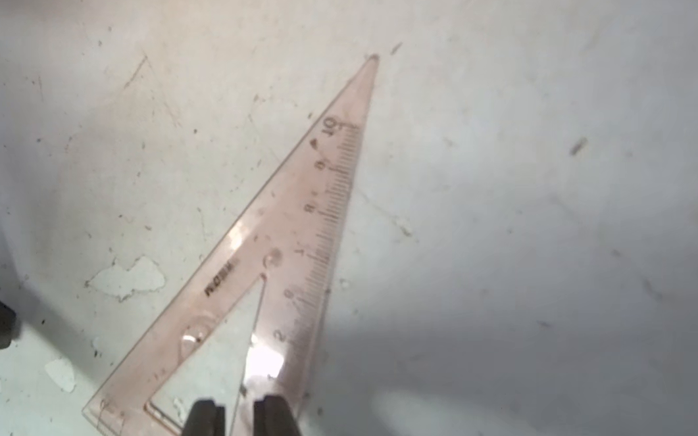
* **depth reading for the surface at x=535, y=254:** 9.6 cm
* **the surface at x=366, y=306 depth from viewpoint:** 10.7 cm
* **the surface at x=452, y=205 distance to camera:** 10.0 cm
